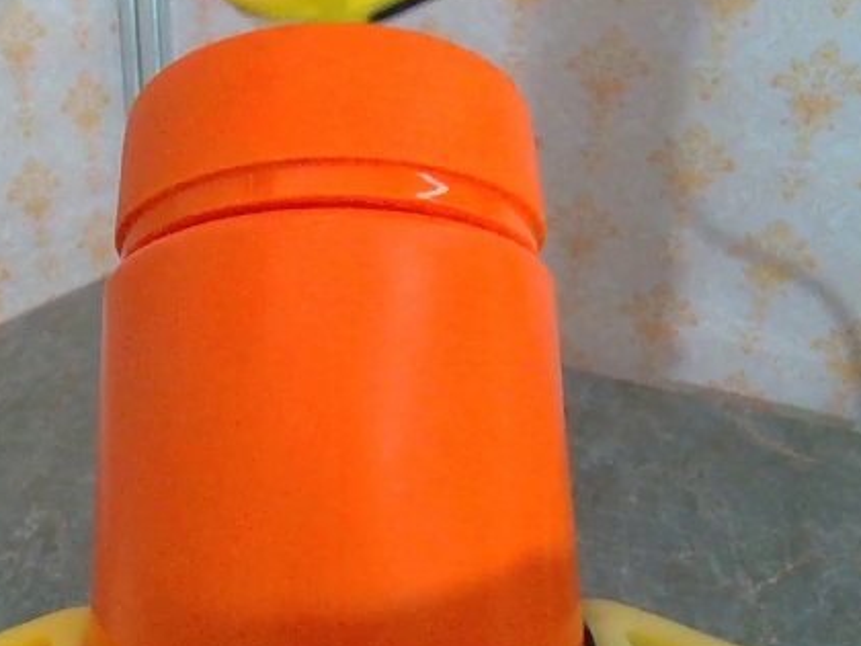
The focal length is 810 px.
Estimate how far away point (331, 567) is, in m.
0.066
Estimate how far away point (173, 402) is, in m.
0.072
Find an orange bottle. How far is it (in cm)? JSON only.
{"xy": [339, 628], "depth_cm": 6.5}
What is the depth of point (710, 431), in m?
0.550
